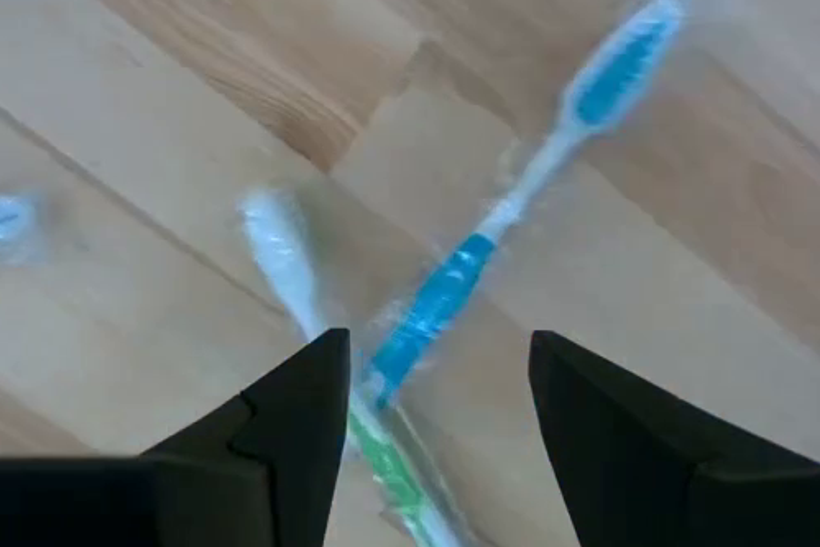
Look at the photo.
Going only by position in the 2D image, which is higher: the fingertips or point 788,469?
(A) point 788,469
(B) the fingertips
B
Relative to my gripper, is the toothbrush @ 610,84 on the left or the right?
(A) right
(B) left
A
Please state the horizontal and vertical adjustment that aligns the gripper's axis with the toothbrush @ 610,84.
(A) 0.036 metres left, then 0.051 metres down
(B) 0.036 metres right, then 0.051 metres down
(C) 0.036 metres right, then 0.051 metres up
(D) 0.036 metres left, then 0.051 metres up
C
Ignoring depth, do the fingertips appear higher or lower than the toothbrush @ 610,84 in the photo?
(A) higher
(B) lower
B
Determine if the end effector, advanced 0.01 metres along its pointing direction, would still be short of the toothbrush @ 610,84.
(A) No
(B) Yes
B
